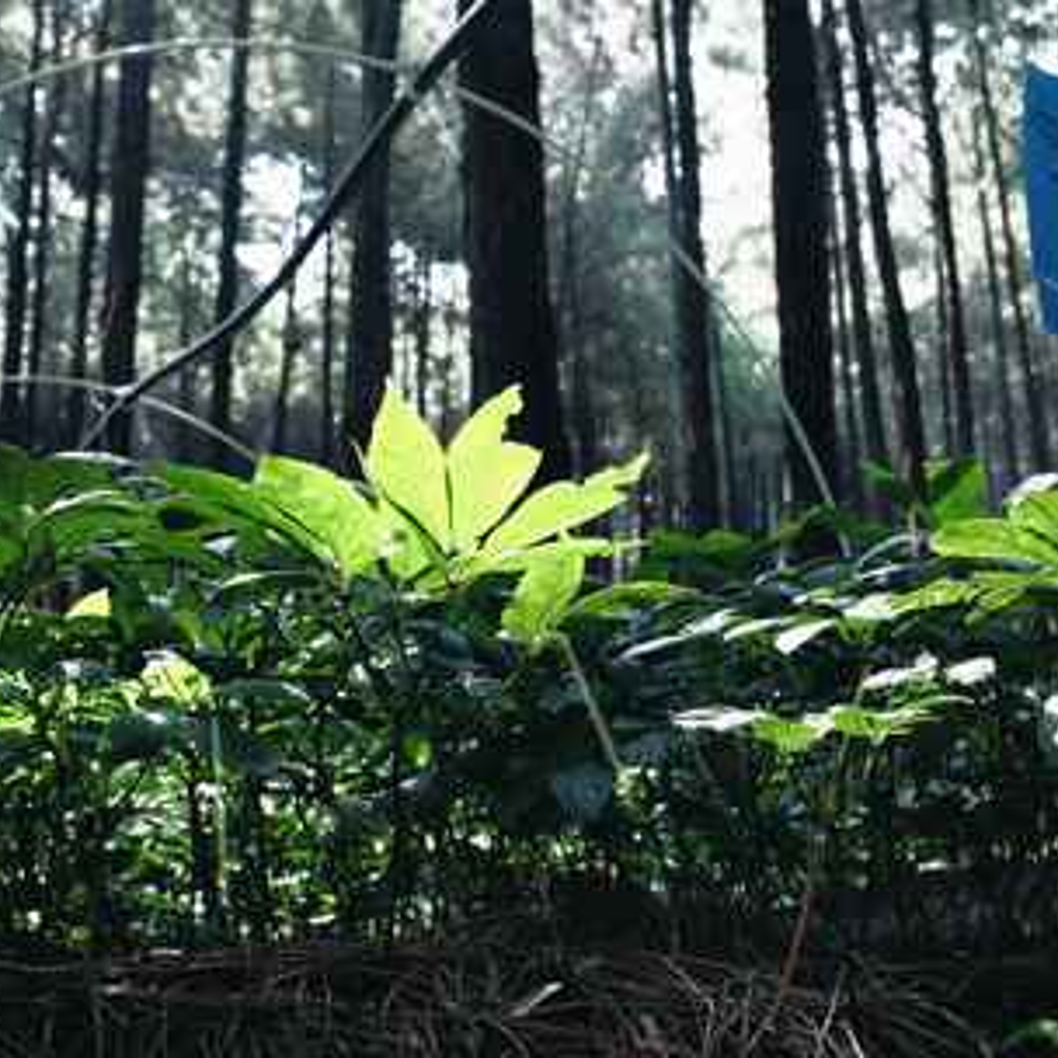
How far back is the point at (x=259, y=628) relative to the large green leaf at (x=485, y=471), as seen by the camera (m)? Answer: 0.20 meters
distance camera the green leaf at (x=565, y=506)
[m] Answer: 1.29 meters
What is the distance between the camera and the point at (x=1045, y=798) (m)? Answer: 1.47 meters
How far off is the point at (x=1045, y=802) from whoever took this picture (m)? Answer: 1.48 meters
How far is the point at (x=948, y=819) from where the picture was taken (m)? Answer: 1.47 meters
